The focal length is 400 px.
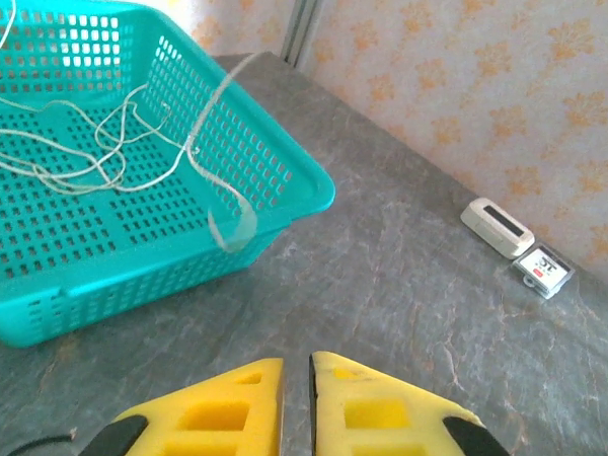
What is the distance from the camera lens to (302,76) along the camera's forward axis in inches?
28.22

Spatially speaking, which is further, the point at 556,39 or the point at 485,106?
the point at 485,106

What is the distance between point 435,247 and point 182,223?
0.964ft

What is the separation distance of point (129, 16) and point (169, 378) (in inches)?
15.20

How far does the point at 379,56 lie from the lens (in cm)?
69.7

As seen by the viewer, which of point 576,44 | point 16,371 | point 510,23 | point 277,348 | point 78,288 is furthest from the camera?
point 510,23

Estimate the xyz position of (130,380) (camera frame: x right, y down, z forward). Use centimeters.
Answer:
(-11.5, 10.1, 25.9)

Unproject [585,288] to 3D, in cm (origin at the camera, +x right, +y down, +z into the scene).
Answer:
(36.8, 7.9, 52.8)

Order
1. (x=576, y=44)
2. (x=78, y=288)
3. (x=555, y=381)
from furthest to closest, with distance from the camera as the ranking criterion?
(x=576, y=44) → (x=555, y=381) → (x=78, y=288)

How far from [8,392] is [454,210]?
52.0cm

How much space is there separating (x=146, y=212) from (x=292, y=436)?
8.93 inches

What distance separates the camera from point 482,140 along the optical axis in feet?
2.095

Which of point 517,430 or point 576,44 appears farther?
point 576,44

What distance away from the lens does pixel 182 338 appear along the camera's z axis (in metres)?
0.292

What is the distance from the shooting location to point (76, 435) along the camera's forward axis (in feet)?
0.746

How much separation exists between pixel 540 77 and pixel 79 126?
0.597 metres

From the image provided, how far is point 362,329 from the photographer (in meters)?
0.356

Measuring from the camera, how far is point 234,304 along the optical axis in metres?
0.328

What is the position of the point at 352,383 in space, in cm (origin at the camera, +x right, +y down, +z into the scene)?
(0.9, 2.9, 7.6)

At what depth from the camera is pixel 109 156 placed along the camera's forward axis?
39.1 centimetres

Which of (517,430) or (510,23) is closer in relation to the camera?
(517,430)

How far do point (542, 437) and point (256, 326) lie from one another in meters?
0.258

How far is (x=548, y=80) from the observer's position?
558mm
